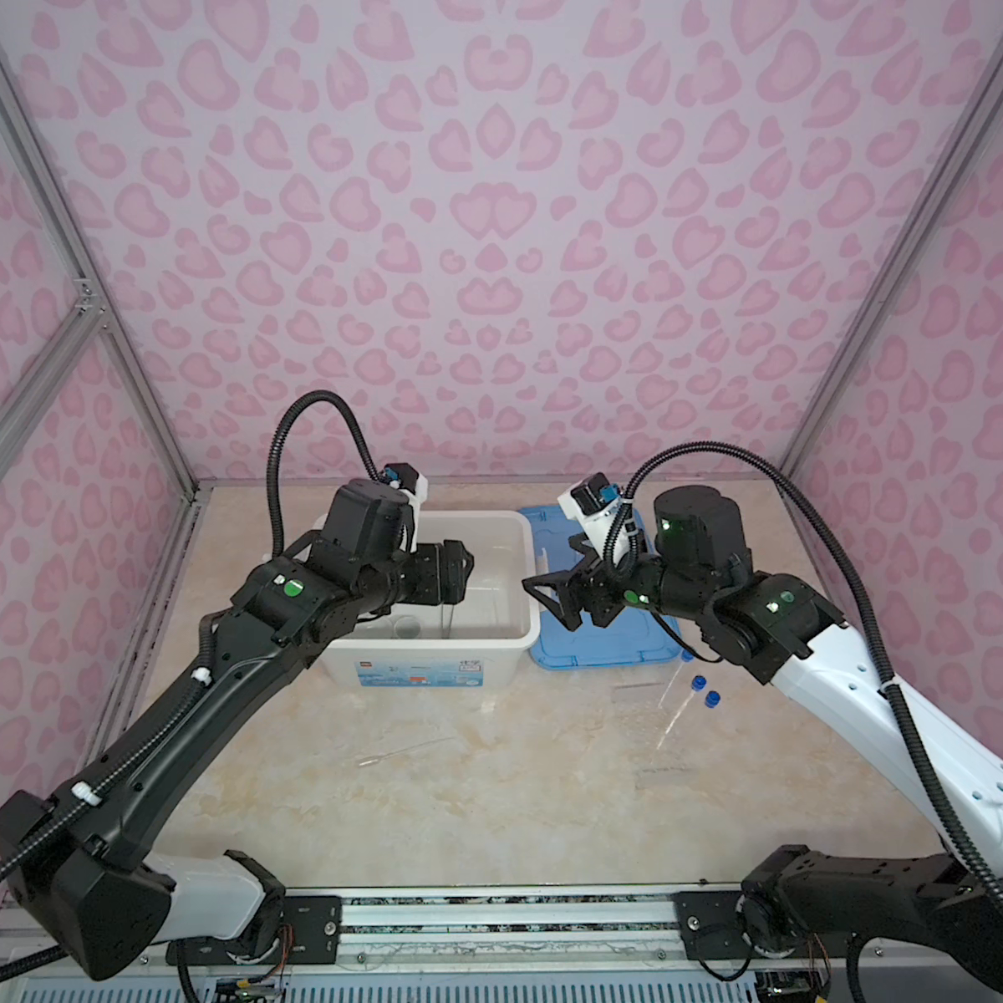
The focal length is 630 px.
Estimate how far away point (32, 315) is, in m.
0.833
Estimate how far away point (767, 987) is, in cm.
72.8
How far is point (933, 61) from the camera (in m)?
0.754
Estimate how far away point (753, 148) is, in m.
0.829
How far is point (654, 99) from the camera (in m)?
0.790
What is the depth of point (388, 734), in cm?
91.1
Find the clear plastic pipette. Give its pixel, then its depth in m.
(367, 761), 0.880 m
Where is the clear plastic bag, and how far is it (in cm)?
(652, 770), 84.3 cm
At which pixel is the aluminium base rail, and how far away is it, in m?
(602, 942), 0.744 m
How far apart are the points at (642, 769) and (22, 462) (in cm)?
93.5
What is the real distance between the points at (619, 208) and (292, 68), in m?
0.462
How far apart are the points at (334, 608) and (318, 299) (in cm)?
65.5
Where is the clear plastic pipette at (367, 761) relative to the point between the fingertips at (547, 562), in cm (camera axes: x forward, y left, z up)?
15.8, 22.9, -28.7
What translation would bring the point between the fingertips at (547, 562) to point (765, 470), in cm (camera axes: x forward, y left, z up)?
-16.3, -17.0, 9.0
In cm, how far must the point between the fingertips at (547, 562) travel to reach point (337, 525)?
28.1
